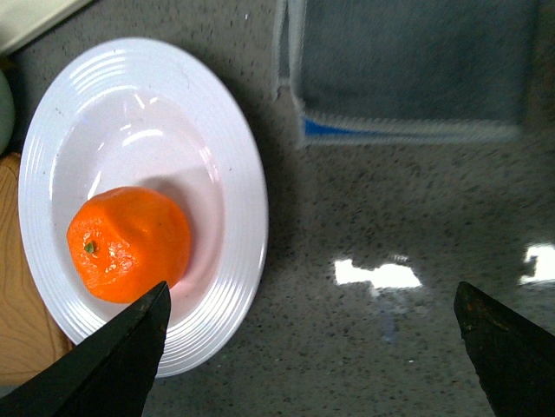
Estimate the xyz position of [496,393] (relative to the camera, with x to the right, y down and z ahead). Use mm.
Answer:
(54, 45, 84)

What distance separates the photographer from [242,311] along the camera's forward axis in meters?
0.192

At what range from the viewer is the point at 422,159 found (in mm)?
182

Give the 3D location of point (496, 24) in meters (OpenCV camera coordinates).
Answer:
(0.095, -0.081, 0.148)

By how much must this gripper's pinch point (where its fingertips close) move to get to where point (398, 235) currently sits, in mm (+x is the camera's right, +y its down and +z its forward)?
(59, -10, 90)

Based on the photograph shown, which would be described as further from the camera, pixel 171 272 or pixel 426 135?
pixel 171 272

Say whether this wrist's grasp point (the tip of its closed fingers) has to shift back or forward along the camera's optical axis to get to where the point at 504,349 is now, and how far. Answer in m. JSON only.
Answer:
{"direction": "back", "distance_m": 0.019}

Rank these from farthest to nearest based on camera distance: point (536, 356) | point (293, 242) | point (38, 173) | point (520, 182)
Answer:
point (38, 173) → point (293, 242) → point (520, 182) → point (536, 356)

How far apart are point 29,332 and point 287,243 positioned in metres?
0.264

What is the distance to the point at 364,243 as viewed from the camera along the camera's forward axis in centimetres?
19.8

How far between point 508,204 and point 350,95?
0.315 feet

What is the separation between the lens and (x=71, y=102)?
248mm

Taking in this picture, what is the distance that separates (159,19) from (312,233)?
191mm

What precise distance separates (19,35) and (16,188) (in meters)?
0.137

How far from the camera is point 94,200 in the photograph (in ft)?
0.681

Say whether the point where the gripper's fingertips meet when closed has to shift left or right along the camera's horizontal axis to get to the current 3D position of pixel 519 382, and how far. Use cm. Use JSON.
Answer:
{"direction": "right", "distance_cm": 4.7}

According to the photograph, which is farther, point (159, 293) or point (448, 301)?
point (448, 301)

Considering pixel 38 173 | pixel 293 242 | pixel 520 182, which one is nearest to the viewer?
pixel 520 182

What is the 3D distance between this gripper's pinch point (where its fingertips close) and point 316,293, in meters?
0.116

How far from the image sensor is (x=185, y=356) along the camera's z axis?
21.3 centimetres

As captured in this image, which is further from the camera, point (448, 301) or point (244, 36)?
point (244, 36)

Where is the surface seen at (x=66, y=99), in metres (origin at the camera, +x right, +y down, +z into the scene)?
(-0.153, -0.082, 0.248)

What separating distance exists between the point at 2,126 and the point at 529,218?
1.296ft

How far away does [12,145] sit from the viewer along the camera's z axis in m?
0.331

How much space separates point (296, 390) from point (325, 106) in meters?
0.176

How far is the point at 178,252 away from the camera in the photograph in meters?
0.213

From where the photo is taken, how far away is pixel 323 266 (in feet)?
0.687
